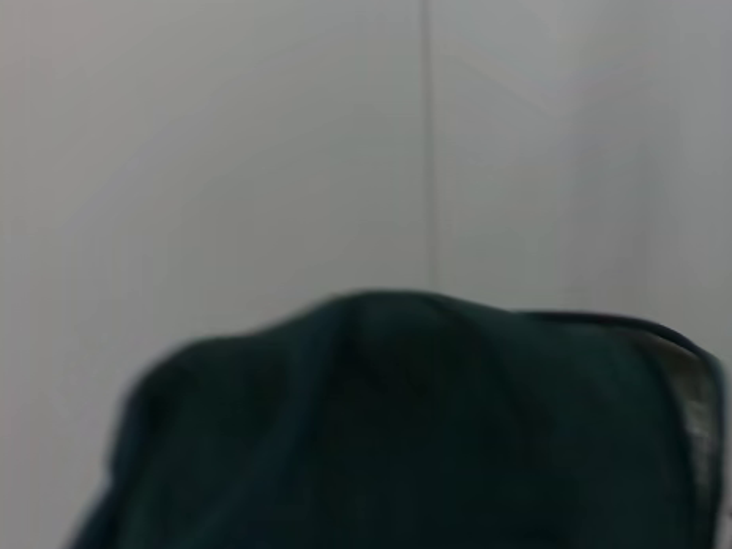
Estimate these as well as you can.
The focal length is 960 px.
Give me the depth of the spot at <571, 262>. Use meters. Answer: about 0.892m
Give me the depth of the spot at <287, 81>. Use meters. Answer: about 0.655m
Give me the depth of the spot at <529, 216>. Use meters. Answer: about 0.848m
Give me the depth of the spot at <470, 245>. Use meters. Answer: about 0.784m
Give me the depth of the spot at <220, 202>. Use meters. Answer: about 0.603m
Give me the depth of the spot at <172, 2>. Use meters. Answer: about 0.593m
